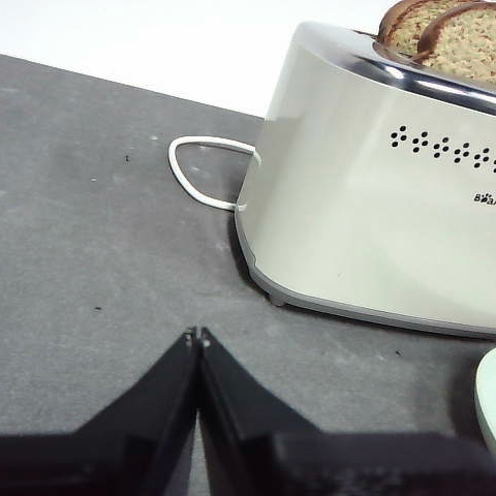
(1) If the gripper's shell got scuffed by the toaster, which side, left or right in the camera's view, would the scuff most likely be on?
Solution: Right
(2) If this photo were printed on thin paper and viewed from the front, which side would the toaster be on, right or left?
Solution: Right
